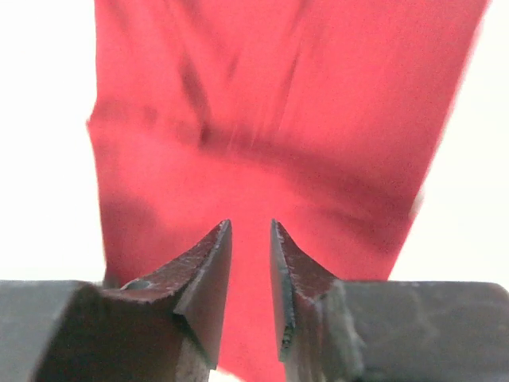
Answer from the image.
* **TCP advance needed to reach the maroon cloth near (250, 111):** 0.080 m
